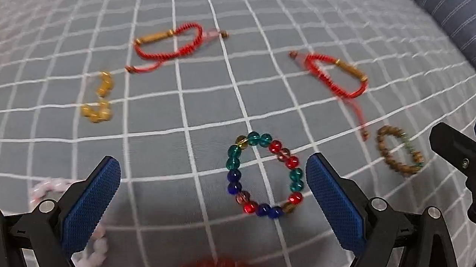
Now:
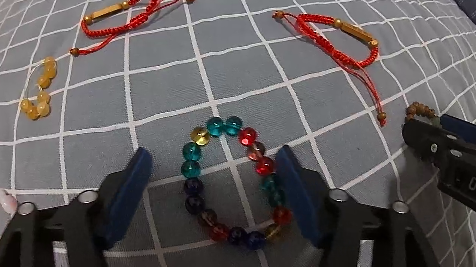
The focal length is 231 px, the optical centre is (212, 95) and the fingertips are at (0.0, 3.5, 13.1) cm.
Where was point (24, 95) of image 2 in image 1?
[82, 101]
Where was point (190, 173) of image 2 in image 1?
[233, 166]
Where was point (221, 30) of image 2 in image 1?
[250, 64]
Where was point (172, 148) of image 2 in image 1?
[218, 148]
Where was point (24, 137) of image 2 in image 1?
[86, 136]
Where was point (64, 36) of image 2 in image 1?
[117, 53]
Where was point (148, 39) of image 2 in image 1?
[194, 66]
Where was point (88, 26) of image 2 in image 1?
[140, 48]
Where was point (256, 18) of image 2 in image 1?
[275, 56]
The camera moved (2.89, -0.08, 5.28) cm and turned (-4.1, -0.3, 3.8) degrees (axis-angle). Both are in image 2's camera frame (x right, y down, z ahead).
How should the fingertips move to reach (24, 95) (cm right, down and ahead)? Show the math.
Match in image 1: (82, 101)
Lens distortion: too large to triangulate
Depth by eye ≈ 13.8 cm
Right of the camera ≈ -14.8 cm
Down from the camera ≈ 0.0 cm
From the fingertips = (right, down, depth) - fingertips = (-14.8, 0.0, 13.8) - (0.0, 3.5, 13.1) = (-14.8, -3.5, 0.7) cm
Between the fingers? no
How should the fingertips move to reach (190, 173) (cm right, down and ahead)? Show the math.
Match in image 1: (233, 166)
Lens distortion: small
With the camera's turn undone = (233, 166) rotated by (4.1, 0.3, -3.8) degrees = (238, 147)
Disparity in x = 238 - 190 = 48 px
Pixels from centre = 238 - 212 = 26 px
Depth = (focal length · move right - pixels from centre · move ahead) / disparity = (231 · 2.89 - 26 · 5.28) / 48 = (667.59 - 137.28) / 48 = 530.31 / 48 = 11.0 cm
Right of the camera ≈ -1.1 cm
Down from the camera ≈ 3.9 cm
From the fingertips = (right, down, depth) - fingertips = (-1.1, 3.9, 11.0) - (0.0, 3.5, 13.1) = (-1.1, 0.4, -2.1) cm
Between the fingers? yes
